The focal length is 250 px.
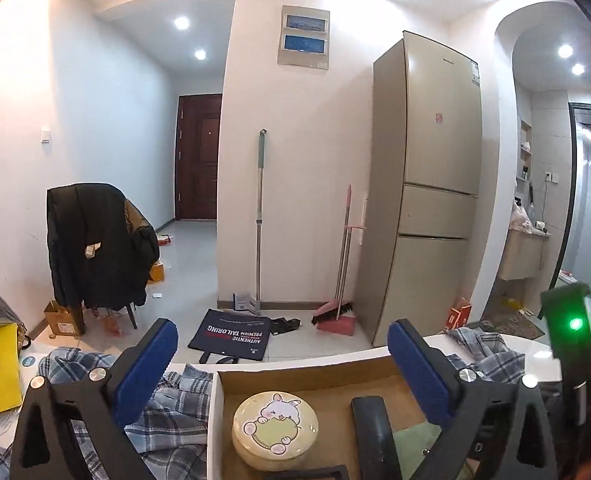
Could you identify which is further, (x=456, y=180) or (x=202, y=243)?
(x=202, y=243)

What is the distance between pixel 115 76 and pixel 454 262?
10.506 feet

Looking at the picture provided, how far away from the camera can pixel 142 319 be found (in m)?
1.428

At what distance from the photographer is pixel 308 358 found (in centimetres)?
128.6

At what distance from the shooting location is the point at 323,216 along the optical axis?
1.588 meters

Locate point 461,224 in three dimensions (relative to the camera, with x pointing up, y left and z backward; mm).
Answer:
(92, -918, -1184)

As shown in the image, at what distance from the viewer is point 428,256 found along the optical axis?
3.995ft

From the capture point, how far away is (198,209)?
402.2cm

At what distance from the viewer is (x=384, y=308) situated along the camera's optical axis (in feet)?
4.238

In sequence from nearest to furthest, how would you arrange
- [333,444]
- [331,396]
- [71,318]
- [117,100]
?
1. [333,444]
2. [331,396]
3. [71,318]
4. [117,100]

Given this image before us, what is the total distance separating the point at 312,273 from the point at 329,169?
2.265 feet

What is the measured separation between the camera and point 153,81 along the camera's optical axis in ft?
8.056

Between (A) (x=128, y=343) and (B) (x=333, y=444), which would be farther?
(A) (x=128, y=343)

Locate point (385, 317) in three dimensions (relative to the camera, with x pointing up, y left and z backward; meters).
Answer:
(-0.430, -0.510, -1.313)

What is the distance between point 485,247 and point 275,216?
1.413 m

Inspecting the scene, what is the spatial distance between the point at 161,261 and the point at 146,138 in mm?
1625

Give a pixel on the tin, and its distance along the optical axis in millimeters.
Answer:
[274, 427], 158 millimeters

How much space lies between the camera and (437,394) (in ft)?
0.206
